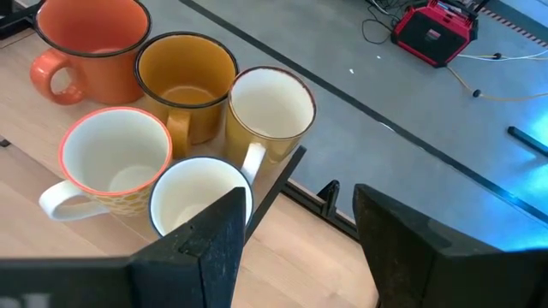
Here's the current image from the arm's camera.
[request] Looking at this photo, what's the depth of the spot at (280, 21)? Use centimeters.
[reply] 210.1 centimeters.
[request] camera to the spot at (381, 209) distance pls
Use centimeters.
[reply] 8.4 centimeters.
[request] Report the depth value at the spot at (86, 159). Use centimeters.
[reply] 24.9 centimeters.
